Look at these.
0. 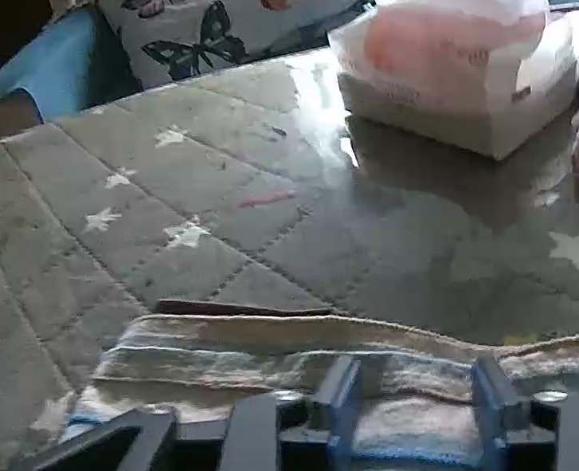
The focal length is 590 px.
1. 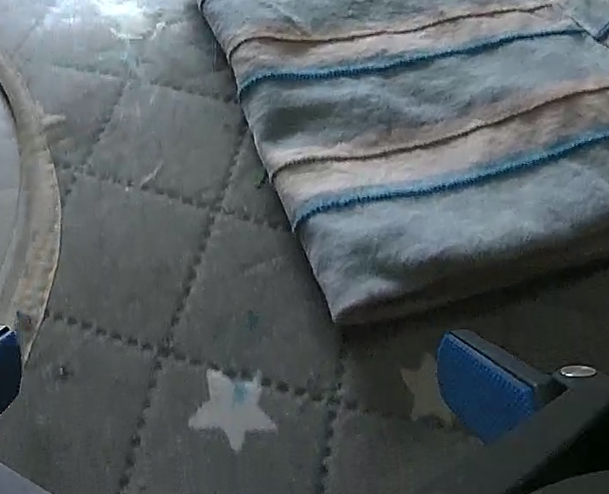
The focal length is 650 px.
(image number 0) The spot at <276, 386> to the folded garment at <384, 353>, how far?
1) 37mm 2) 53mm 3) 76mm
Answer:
1
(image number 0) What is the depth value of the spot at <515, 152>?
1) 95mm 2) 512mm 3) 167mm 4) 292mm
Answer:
4
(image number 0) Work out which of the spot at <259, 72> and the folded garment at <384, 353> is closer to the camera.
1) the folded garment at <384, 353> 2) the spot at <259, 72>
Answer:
1
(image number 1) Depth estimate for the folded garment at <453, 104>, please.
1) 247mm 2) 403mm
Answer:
1
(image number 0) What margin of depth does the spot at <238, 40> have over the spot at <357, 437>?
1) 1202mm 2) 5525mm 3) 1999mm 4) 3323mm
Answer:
1
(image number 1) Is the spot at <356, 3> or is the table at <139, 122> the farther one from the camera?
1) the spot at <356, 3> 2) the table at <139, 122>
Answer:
1
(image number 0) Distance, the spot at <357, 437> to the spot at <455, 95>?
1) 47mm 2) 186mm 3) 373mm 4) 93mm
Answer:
2
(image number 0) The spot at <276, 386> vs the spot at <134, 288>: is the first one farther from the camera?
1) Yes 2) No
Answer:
2
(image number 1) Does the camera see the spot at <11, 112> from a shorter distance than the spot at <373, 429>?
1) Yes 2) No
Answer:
2
